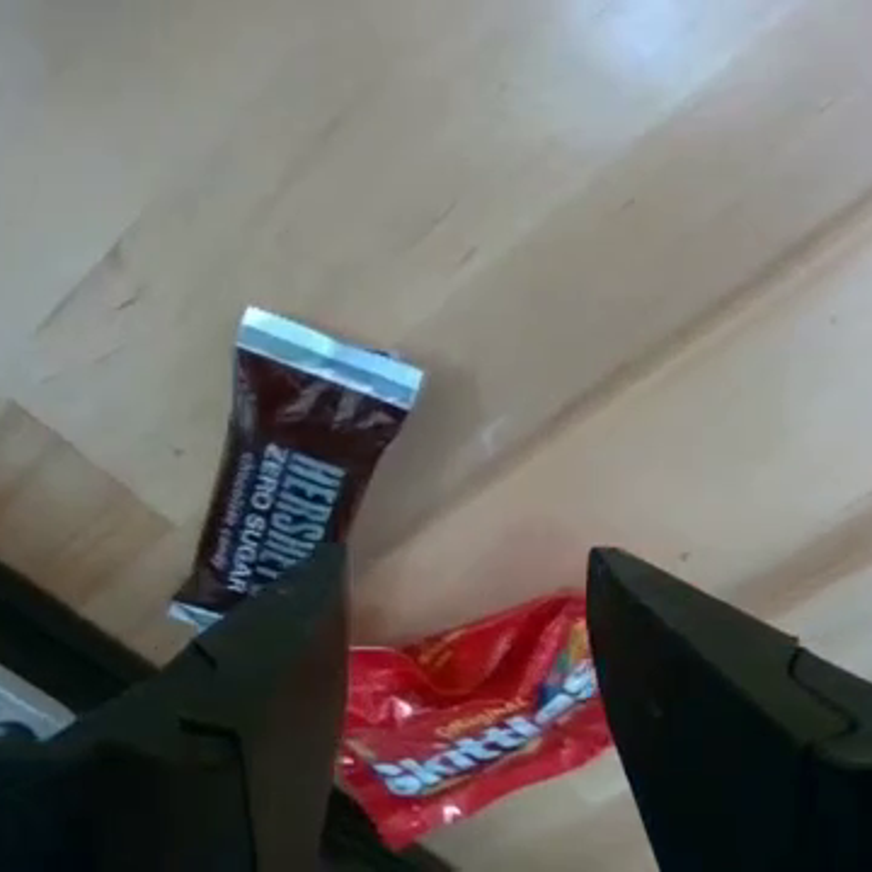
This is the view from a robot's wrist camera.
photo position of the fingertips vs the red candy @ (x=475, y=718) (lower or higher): Higher.
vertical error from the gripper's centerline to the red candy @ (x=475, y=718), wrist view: 5.0 cm down.
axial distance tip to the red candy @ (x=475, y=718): 3.2 cm.
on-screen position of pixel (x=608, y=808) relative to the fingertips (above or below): Below.
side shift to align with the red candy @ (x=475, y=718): 0.5 cm right.
